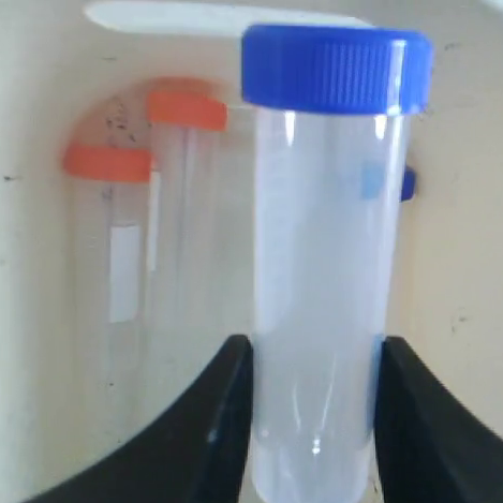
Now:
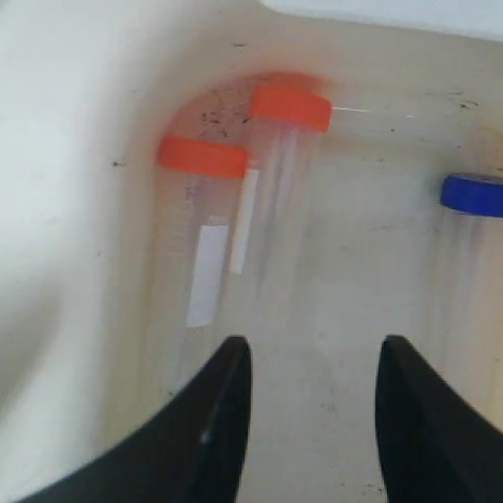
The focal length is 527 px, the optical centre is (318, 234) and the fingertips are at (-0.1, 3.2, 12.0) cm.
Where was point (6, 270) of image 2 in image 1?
out of view
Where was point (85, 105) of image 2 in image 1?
out of view
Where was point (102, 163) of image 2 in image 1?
out of view
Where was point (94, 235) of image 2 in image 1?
out of view
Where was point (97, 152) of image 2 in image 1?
out of view
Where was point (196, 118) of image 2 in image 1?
[101, 124]
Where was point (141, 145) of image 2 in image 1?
[36, 158]
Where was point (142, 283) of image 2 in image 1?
[61, 285]
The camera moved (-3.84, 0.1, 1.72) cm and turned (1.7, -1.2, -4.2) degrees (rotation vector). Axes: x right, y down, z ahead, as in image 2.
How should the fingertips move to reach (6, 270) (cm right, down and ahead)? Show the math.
In image 1: out of view, so can't triangulate
Estimated depth ≈ 11.8 cm
Right of the camera = (x - centre x) · depth / focal length = (6 - 318) · 11.8 / 527 = -7.0 cm
Down from the camera = (y - centre y) · depth / focal length = (270 - 234) · 11.8 / 527 = 0.8 cm
Offset = (right, down, depth) - fingertips = (-7.0, 0.8, 11.8) - (-0.1, 3.2, 12.0) = (-6.9, -2.4, -0.2) cm
If I closed now, would that point be between the fingertips? no
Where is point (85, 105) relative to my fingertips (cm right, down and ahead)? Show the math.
In image 1: out of view, so can't triangulate
Estimated depth ≈ 13.7 cm
Right of the camera = (x - centre x) · depth / focal length = (85 - 318) · 13.7 / 527 = -6.1 cm
Down from the camera = (y - centre y) · depth / focal length = (105 - 234) · 13.7 / 527 = -3.4 cm
Offset = (right, down, depth) - fingertips = (-6.1, -3.4, 13.7) - (-0.1, 3.2, 12.0) = (-6.0, -6.6, 1.7) cm
If I closed now, would that point be between the fingertips? no
